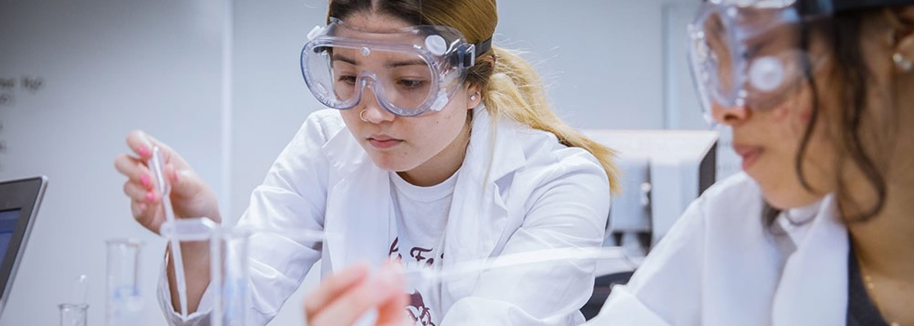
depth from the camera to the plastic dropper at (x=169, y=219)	114 centimetres
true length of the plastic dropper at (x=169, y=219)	15 centimetres
